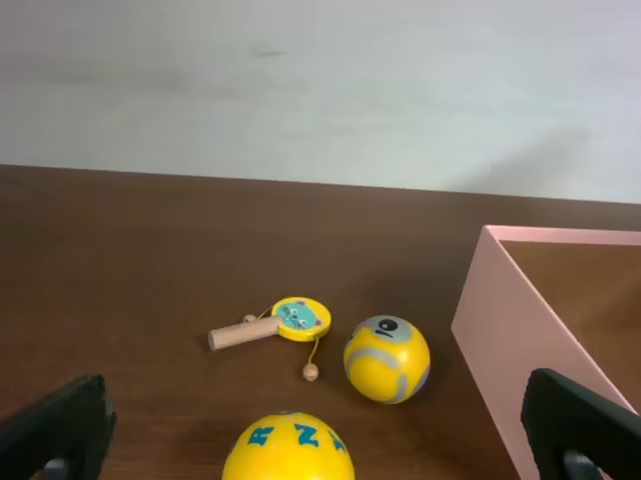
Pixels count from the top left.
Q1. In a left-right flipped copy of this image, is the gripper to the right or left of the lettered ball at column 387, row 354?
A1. right

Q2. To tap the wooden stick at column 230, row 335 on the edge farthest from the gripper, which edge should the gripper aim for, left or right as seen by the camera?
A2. left

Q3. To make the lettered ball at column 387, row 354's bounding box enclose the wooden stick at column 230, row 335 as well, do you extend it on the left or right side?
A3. left

